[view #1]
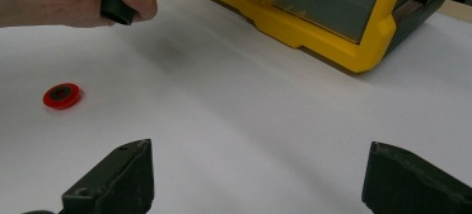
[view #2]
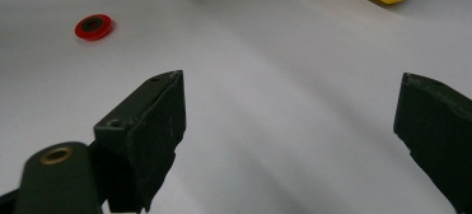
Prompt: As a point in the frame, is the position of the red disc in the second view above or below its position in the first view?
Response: Above.

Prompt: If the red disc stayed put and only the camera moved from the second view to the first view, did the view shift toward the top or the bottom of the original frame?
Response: The top.

